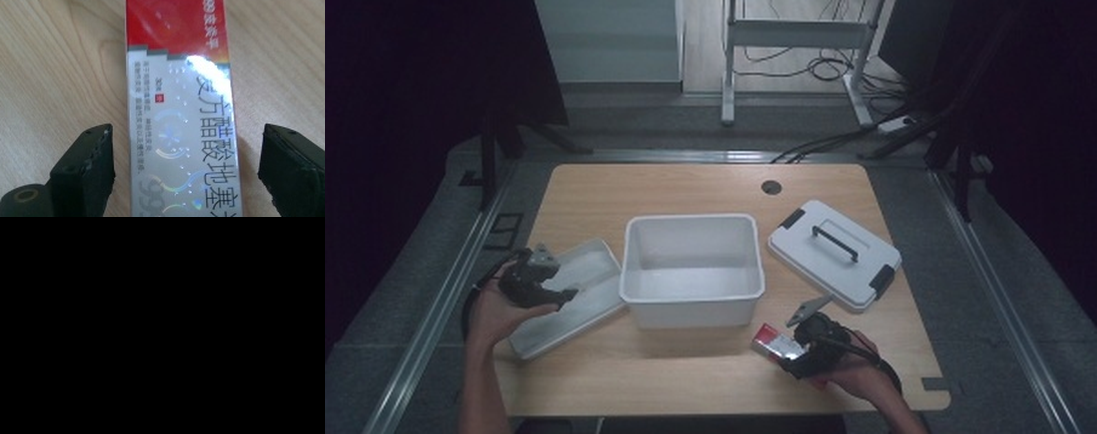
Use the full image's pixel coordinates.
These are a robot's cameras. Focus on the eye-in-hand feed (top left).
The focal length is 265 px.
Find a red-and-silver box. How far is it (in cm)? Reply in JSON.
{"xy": [183, 132], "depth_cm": 9.7}
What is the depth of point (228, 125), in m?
0.097
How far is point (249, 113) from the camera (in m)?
0.121
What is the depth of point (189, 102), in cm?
9.9
